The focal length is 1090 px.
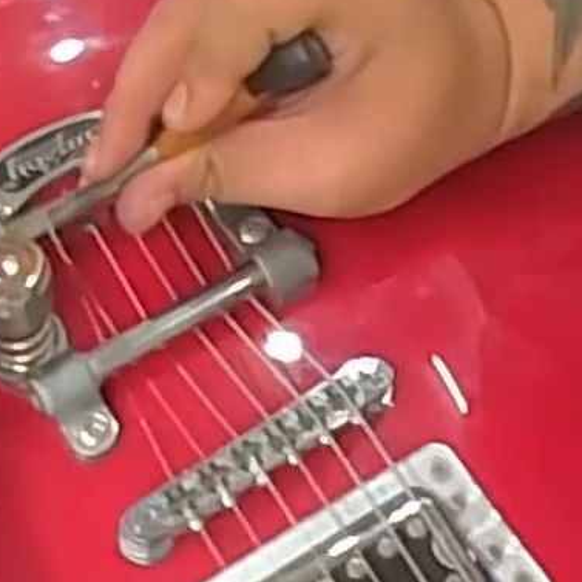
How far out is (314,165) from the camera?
0.998ft

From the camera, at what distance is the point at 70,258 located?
0.311m

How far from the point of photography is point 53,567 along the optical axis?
11.32 inches

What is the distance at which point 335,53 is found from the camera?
27.8cm

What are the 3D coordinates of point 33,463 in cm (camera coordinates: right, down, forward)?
(-7.1, 4.8, 29.8)

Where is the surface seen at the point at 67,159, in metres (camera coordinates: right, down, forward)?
(-0.071, -0.041, 0.336)

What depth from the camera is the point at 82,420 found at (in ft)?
0.957

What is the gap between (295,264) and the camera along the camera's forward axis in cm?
31.3

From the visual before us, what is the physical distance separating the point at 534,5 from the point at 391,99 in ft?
0.181

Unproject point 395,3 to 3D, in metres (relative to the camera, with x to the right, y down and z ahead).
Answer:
(0.026, -0.073, 0.277)

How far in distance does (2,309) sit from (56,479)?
0.175 ft

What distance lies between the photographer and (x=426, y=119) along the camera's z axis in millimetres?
309

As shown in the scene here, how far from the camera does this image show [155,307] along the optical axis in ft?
1.015

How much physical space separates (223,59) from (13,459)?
4.91 inches

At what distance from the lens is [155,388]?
30.4 cm
